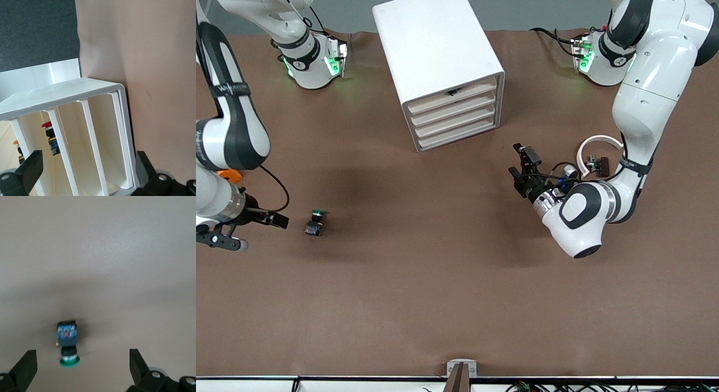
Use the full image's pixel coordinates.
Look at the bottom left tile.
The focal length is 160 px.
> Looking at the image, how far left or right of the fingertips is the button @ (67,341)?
3.4 centimetres left.
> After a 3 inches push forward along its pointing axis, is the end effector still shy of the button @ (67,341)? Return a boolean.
True
